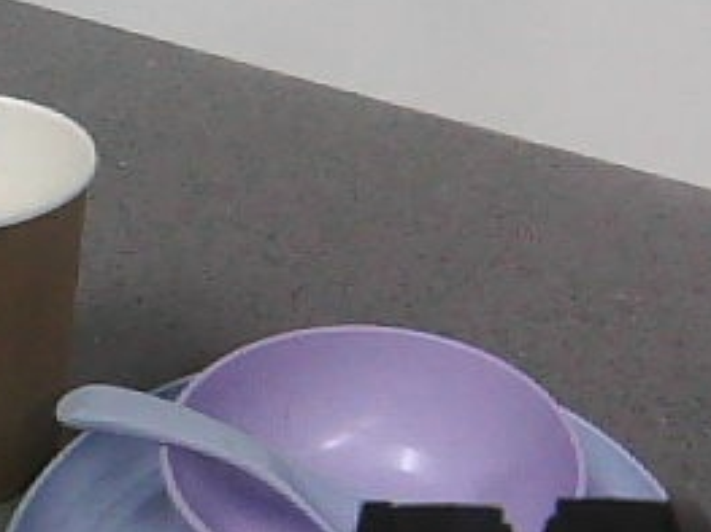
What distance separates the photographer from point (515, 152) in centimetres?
76.4

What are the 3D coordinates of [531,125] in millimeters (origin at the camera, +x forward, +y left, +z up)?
(777, -102, 83)

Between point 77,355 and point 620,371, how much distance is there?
230mm

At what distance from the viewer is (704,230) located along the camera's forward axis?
70.3 centimetres

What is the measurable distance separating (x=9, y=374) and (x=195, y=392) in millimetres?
57

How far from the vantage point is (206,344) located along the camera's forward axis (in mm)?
578

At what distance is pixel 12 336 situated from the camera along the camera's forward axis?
431 millimetres

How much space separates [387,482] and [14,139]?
0.569ft

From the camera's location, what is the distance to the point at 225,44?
2.741 ft

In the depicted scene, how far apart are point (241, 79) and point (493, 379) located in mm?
387

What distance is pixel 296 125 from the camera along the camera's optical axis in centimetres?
76.3

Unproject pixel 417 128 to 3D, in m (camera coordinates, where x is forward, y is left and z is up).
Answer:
(0.779, -0.036, 0.081)

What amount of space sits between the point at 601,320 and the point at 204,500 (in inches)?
9.99

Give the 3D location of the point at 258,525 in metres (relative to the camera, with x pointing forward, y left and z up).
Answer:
(0.450, 0.031, -0.085)

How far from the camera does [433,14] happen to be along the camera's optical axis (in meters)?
0.770

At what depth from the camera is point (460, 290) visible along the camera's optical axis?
0.630 metres

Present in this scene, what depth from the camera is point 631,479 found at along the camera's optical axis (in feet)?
1.574

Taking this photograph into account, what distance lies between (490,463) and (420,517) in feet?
1.206
